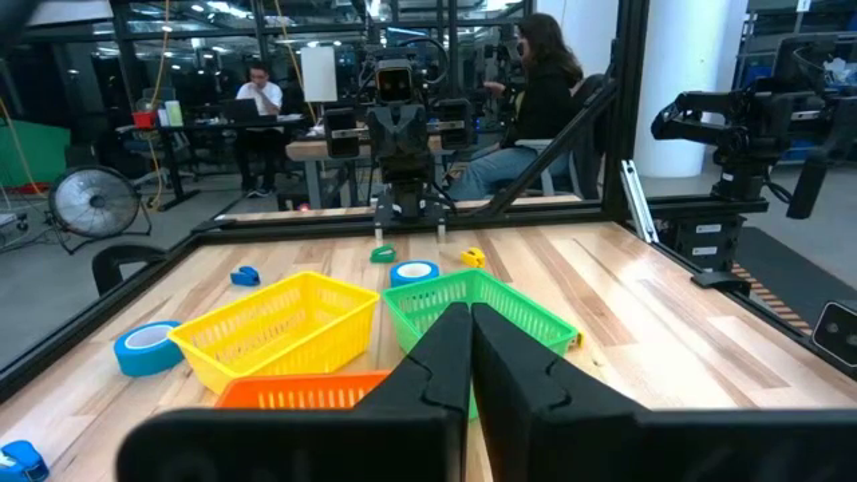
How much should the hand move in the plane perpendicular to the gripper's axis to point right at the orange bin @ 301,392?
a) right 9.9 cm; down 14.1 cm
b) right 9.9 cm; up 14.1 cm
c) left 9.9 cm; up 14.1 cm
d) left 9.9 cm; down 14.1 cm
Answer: d
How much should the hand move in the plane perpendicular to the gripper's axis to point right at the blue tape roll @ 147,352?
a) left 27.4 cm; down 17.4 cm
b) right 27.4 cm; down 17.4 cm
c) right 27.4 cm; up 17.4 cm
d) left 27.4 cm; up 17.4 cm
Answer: a
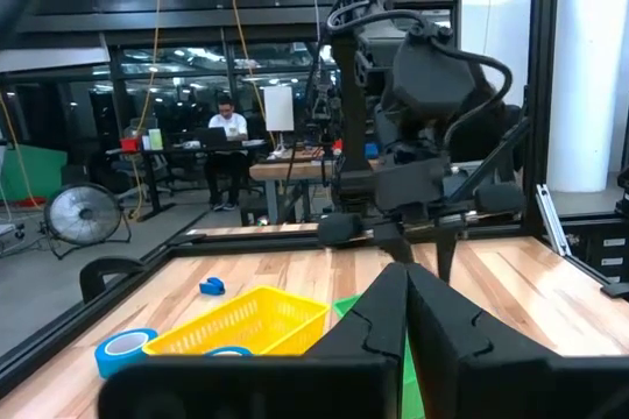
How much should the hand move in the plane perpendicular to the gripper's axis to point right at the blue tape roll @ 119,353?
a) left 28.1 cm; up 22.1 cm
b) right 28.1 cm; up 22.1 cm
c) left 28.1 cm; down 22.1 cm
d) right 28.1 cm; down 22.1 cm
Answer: c
